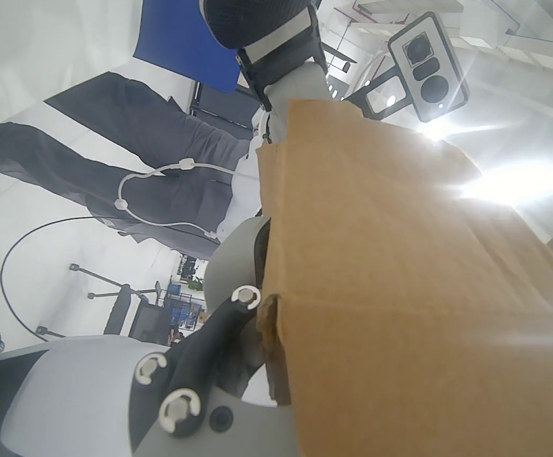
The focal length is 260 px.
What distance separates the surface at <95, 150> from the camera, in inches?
Approximately 64.2 in.
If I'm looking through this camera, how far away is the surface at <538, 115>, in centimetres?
Approximately 383.5 cm.
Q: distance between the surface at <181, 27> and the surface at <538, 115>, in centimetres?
Approximately 571.3 cm.
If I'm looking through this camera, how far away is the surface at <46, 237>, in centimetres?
Approximately 150.3 cm.
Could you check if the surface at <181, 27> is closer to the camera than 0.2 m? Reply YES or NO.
NO.
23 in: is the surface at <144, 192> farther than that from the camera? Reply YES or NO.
YES.
